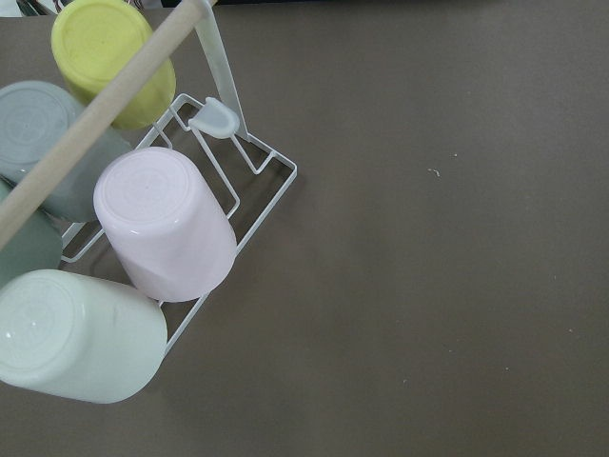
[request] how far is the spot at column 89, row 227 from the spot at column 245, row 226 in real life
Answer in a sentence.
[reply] Measured in 3D, the distance from the spot at column 245, row 226 to the spot at column 89, row 227 is 13.6cm.
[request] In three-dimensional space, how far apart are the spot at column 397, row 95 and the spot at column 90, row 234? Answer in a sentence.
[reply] The real-world distance between the spot at column 397, row 95 and the spot at column 90, row 234 is approximately 30.8cm.
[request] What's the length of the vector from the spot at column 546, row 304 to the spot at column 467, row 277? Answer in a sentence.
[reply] In the real scene, the spot at column 546, row 304 and the spot at column 467, row 277 are separated by 7.0cm, point to point.
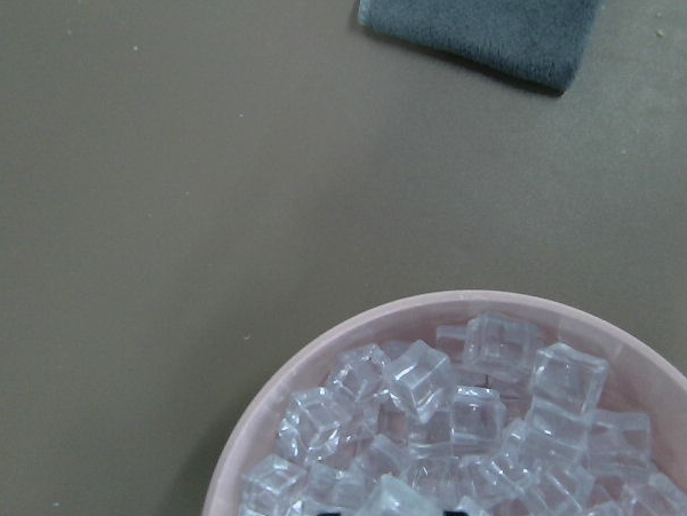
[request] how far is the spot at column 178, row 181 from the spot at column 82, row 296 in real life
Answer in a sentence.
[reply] Measured in 3D, the distance from the spot at column 82, row 296 to the spot at column 178, row 181 is 8.6cm.
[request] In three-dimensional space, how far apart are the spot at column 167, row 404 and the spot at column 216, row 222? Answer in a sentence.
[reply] The real-world distance between the spot at column 167, row 404 and the spot at column 216, row 222 is approximately 10.5cm.
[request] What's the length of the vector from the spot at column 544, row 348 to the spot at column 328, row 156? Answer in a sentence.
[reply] In the real scene, the spot at column 544, row 348 and the spot at column 328, row 156 are separated by 15.4cm, point to point.
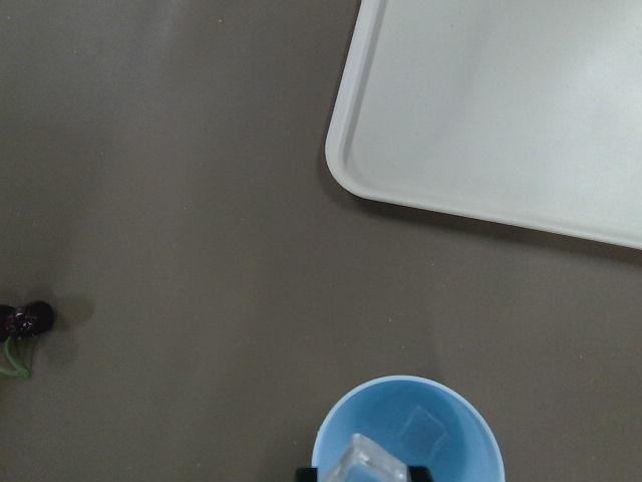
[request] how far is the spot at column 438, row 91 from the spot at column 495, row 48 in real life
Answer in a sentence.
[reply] Measured in 3D, the distance from the spot at column 495, row 48 to the spot at column 438, row 91 is 4.6cm.
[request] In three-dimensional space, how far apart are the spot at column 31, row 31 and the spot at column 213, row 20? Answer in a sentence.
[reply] The real-world distance between the spot at column 31, row 31 and the spot at column 213, row 20 is approximately 15.8cm.
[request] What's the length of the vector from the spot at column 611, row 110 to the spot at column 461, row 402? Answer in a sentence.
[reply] In the real scene, the spot at column 611, row 110 and the spot at column 461, row 402 are separated by 20.9cm, point to point.
